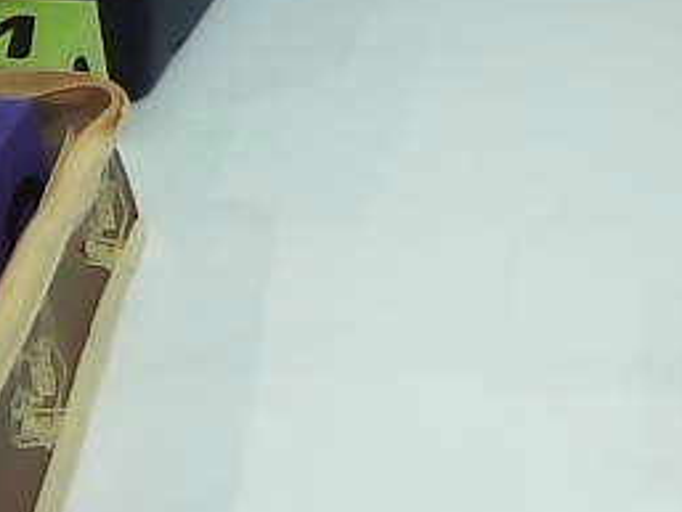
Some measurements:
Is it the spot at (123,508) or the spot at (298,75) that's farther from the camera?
spot at (298,75)

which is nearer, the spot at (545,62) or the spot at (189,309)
spot at (189,309)

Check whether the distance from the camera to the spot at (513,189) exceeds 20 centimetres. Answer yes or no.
yes

